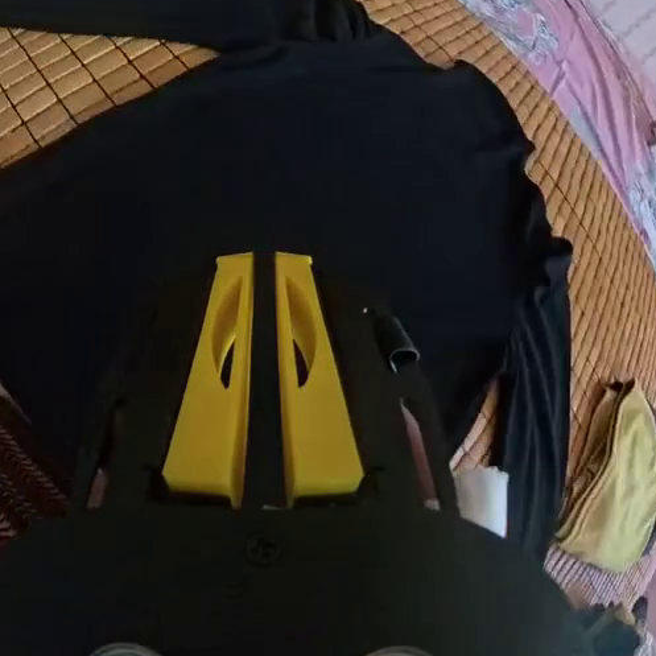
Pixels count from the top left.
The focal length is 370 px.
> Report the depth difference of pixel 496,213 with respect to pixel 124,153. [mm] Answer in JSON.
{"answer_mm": 154}
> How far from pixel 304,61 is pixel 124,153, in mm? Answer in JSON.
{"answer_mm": 207}
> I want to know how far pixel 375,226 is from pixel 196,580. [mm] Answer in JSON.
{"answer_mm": 314}
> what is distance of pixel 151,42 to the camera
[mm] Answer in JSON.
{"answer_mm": 255}
